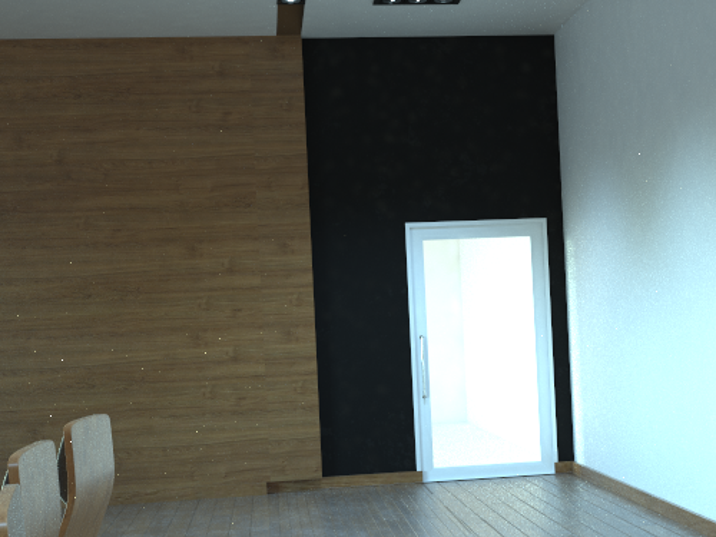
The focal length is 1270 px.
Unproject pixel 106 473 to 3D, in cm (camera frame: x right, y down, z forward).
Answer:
(-69, 56, 352)

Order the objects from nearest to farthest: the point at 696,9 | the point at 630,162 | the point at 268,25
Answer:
the point at 696,9
the point at 630,162
the point at 268,25

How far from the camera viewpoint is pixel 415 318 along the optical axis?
10.5 meters

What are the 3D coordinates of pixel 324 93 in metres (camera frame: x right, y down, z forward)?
(-0.27, -1.44, 10.57)

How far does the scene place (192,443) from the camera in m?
10.3

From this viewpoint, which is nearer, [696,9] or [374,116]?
[696,9]

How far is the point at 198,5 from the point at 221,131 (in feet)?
4.15

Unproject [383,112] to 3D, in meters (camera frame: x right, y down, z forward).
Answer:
(0.21, -1.29, 10.60)

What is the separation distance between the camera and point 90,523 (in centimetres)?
346

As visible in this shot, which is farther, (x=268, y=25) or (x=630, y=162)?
(x=268, y=25)

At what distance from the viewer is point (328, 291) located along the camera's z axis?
1050 cm

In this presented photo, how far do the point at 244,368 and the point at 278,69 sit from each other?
244 cm

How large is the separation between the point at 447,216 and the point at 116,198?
2.68 m

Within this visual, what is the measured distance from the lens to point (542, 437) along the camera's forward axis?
10.6 metres

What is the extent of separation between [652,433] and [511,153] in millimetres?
3173

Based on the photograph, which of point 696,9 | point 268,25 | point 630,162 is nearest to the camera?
point 696,9

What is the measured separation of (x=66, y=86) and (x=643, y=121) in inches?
184

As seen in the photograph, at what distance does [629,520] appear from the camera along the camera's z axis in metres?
7.96

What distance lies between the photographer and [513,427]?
1058cm

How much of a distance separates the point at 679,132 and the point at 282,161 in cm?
381

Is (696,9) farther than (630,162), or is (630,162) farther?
(630,162)

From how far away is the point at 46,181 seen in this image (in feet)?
33.7

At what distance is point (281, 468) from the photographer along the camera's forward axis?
1030 centimetres
